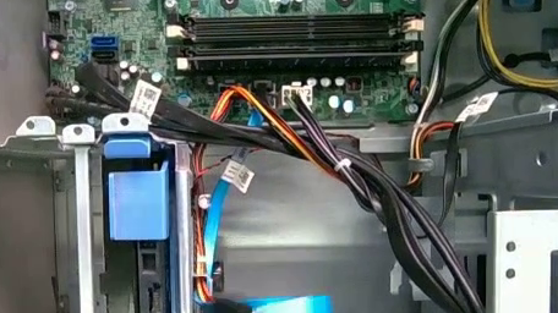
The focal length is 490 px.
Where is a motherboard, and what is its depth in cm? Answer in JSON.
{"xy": [279, 1], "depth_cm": 31.4}
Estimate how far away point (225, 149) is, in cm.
29.0
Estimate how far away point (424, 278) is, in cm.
21.7
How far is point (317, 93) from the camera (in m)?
0.314
